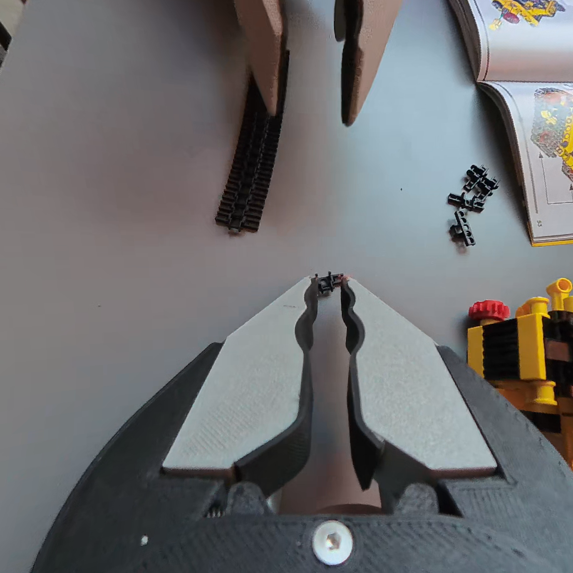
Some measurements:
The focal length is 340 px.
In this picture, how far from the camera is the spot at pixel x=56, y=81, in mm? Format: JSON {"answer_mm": 202}
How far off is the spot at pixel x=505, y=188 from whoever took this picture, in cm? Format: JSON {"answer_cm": 18.8}
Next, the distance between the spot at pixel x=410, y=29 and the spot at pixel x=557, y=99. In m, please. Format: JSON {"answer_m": 0.106}
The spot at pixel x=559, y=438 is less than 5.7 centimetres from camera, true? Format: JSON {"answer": false}
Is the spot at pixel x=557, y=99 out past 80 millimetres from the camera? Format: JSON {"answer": true}
